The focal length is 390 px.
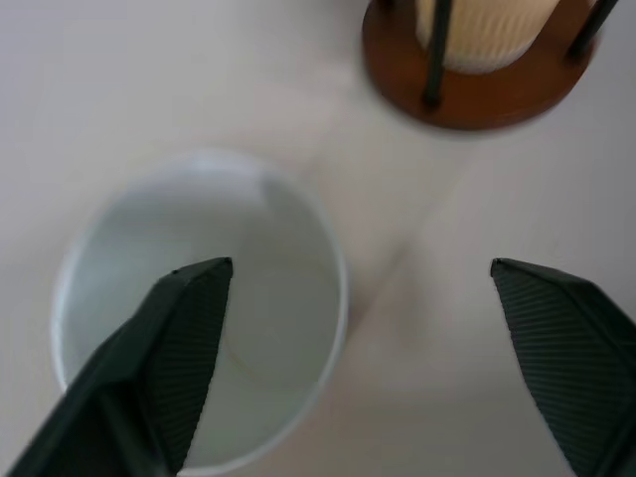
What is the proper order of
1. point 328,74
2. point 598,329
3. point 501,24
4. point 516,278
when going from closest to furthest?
point 598,329, point 516,278, point 501,24, point 328,74

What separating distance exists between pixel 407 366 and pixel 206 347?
0.09 meters

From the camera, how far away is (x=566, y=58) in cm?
16.7

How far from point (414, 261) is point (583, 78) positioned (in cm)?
11.2

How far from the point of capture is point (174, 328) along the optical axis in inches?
2.64

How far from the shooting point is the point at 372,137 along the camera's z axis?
0.18m

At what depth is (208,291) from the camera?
0.08 m

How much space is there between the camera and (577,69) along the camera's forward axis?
166 millimetres

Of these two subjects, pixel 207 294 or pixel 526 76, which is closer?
pixel 207 294

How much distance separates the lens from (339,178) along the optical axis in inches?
6.97

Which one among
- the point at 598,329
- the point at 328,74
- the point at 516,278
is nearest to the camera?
the point at 598,329

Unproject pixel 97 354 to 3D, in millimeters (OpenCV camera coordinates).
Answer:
(-35, 18, 61)

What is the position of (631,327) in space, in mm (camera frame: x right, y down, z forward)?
(52, 15, 65)

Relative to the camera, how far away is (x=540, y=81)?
16.7 centimetres

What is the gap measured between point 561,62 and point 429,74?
6.2cm

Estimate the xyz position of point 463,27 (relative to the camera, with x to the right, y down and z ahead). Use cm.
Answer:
(5.9, -8.8, 15.9)

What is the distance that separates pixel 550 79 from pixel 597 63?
2.6cm

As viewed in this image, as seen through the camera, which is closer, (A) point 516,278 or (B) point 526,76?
(A) point 516,278

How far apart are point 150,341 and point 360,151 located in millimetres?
138

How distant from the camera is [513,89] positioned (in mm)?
168

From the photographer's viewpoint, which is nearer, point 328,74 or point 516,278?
point 516,278

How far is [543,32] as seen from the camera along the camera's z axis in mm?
172
